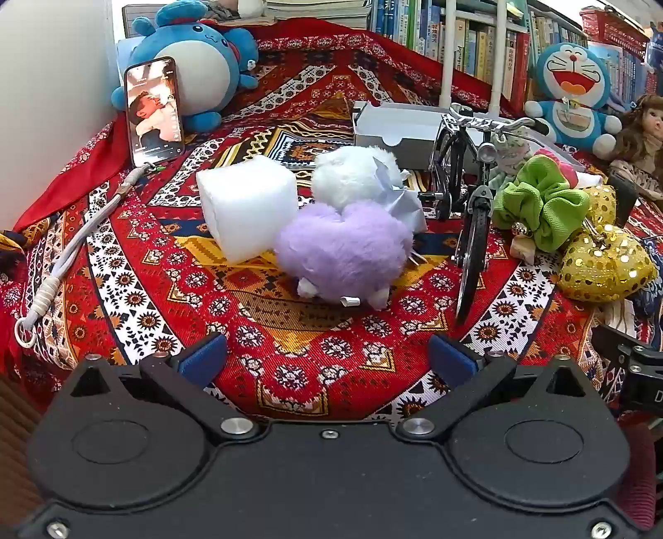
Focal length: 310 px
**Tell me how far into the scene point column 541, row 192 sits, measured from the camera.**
Approx. 0.204 metres

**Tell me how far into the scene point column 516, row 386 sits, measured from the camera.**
Approx. 0.077 metres

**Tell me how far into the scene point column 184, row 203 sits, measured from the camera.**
Approx. 0.261 metres

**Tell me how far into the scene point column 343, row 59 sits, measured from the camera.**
Approx. 0.471 metres

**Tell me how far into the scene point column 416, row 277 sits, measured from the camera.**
Approx. 0.187 metres

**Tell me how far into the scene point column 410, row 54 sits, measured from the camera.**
Approx. 0.480 metres

